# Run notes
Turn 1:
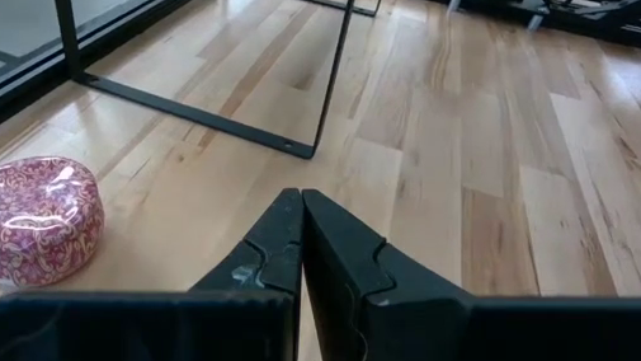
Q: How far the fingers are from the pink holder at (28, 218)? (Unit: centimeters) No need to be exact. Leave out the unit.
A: 14
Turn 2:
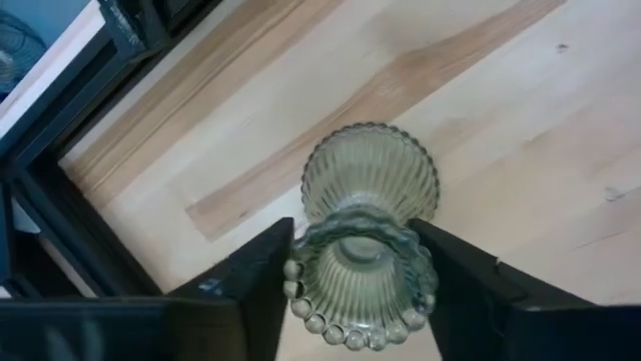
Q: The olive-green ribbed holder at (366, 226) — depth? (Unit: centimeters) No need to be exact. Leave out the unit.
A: 8
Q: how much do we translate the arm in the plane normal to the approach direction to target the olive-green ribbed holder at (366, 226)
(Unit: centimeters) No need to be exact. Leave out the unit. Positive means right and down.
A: 0, -2
